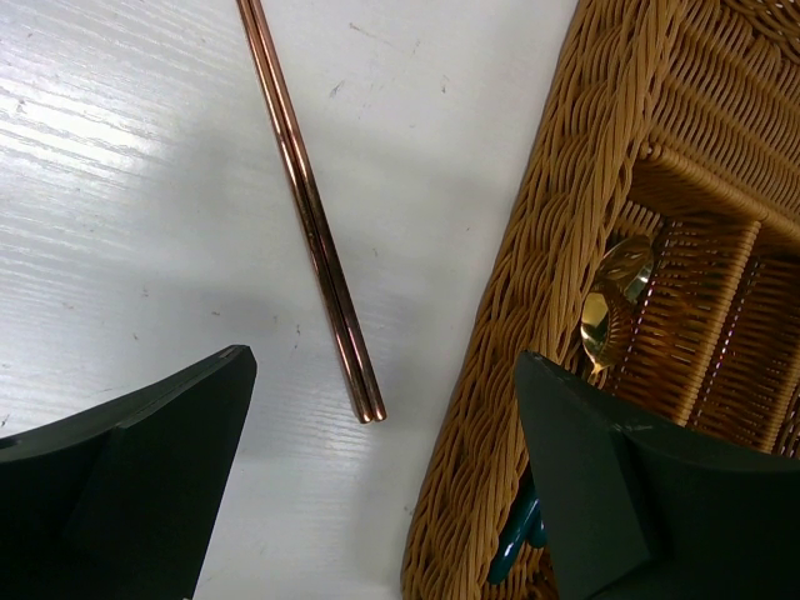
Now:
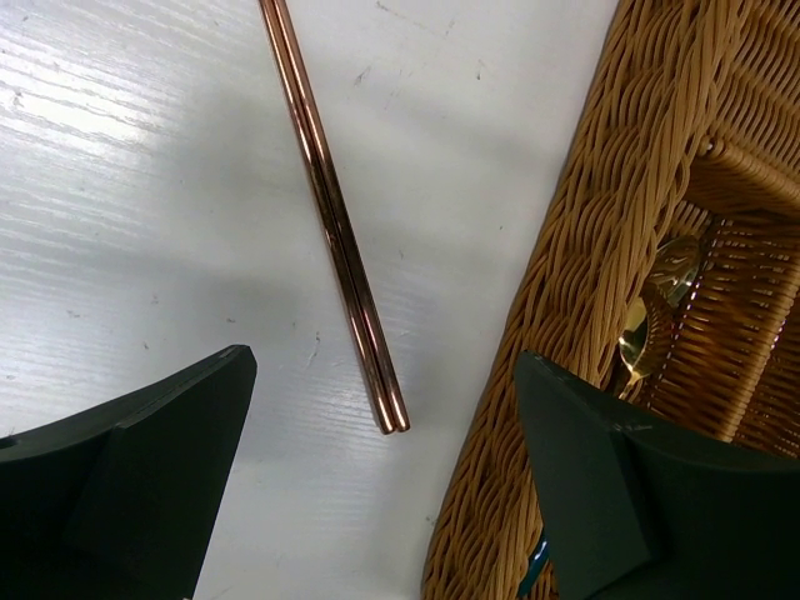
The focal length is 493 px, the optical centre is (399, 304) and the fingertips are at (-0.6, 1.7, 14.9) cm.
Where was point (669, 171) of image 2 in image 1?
[613, 172]
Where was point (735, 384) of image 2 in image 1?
[688, 371]
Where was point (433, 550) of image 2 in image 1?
[411, 539]
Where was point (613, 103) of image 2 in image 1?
[566, 114]
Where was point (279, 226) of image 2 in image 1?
[262, 225]
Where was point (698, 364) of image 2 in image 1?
[655, 355]
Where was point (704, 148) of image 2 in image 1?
[644, 151]
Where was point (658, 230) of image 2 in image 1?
[606, 226]
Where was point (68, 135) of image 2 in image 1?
[66, 140]
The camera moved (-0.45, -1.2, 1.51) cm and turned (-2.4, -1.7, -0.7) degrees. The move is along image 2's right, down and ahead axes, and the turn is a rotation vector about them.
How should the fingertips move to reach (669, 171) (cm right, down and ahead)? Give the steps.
Match in image 1: (613, 172)
Lens distortion: small
Without the rotation = (613, 172) rotated by (2.4, 1.7, 0.7) degrees = (635, 150)
Parallax in x = 635 - 669 = -34 px
Pixels from centre = 635 - 399 = 236 px
Depth = (focal length * move right - pixels from centre * move ahead) / parallax = (493 * (-0.45) - 236 * 1.51) / (-34) = (-221.85 - 356.36) / (-34) = -578.21 / (-34) = 17.0 cm
Right of the camera = (x - centre x) * depth / focal length = (669 - 399) * 17.0 / 493 = 9.3 cm
Down from the camera = (y - centre y) * depth / focal length = (171 - 304) * 17.0 / 493 = -4.6 cm
Offset = (right, down, depth) - fingertips = (9.3, -4.6, 17.0) - (-0.6, 1.7, 14.9) = (9.9, -6.3, 2.1) cm
Is that point where the fingertips would close? no
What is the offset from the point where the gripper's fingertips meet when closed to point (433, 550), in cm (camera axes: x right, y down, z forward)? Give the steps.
Match in image 1: (411, 539)
Lens distortion: small
Without the rotation = (411, 539) rotated by (2.4, 1.7, 0.7) degrees = (423, 515)
Parallax in y = 515 - 550 = -35 px
Pixels from centre = 515 - 304 = 211 px
Depth = (focal length * move down - pixels from centre * move ahead) / parallax = (493 * (-1.2) - 211 * 1.51) / (-35) = (-591.6 - 318.61) / (-35) = -910.21 / (-35) = 26.0 cm
Right of the camera = (x - centre x) * depth / focal length = (433 - 399) * 26.0 / 493 = 1.8 cm
Down from the camera = (y - centre y) * depth / focal length = (550 - 304) * 26.0 / 493 = 13.0 cm
Offset = (right, down, depth) - fingertips = (1.8, 13.0, 26.0) - (-0.6, 1.7, 14.9) = (2.4, 11.3, 11.1) cm
Is that point where the fingertips would close? no
